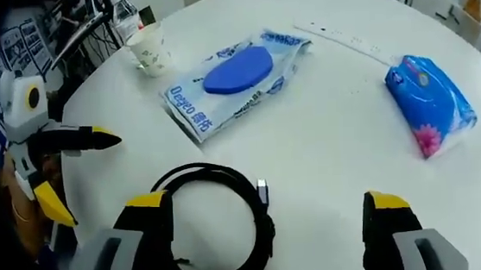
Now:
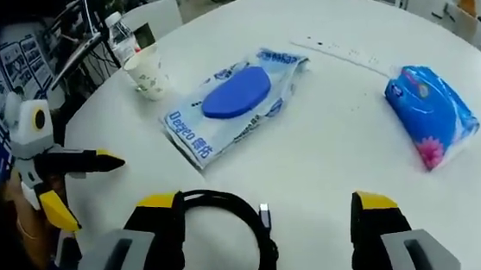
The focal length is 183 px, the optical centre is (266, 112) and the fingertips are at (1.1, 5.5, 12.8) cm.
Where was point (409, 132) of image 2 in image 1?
[407, 118]
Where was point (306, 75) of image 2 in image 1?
[308, 58]
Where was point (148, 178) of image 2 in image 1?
[145, 156]
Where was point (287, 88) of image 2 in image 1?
[289, 68]
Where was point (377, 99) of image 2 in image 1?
[378, 86]
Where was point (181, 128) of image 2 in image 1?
[182, 102]
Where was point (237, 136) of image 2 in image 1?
[238, 111]
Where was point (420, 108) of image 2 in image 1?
[419, 96]
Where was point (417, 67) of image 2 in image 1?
[418, 57]
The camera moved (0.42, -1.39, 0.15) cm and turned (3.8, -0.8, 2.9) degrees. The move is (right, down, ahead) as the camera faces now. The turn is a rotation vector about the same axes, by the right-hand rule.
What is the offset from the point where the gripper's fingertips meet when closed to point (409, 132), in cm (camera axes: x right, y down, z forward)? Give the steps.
In image 1: (407, 118)
Lens distortion: too large to triangulate
Depth ≈ 18.7 cm
Right of the camera ≈ 19.1 cm
Down from the camera ≈ 2.6 cm
Offset = (right, down, depth) - fingertips = (19.1, 2.6, 18.7) - (1.1, 5.5, 12.8) = (18.0, -2.9, 5.9) cm
Would closing now pinch that exact spot? no
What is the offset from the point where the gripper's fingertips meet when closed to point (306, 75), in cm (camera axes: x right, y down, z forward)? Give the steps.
In image 1: (308, 58)
Lens distortion: small
Without the rotation = (308, 58) rotated by (-3.8, 0.8, -2.9) degrees = (307, 69)
Parallax in y = 69 - 75 = -6 px, too small to triangulate
Depth ≈ 28.8 cm
Right of the camera ≈ 6.6 cm
Down from the camera ≈ -6.0 cm
Offset = (right, down, depth) - fingertips = (6.6, -6.0, 28.8) - (1.1, 5.5, 12.8) = (5.5, -11.5, 16.0) cm
Would closing now pinch that exact spot? no
